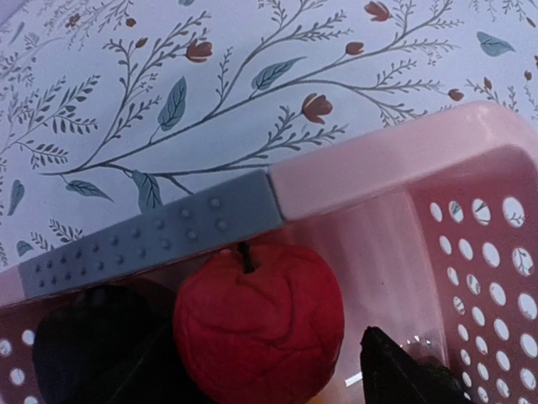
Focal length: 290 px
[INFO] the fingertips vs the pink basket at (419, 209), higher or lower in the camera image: lower
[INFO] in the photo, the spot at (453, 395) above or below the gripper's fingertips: below
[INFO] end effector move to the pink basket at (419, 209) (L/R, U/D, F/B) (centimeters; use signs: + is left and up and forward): (-7, 3, 4)
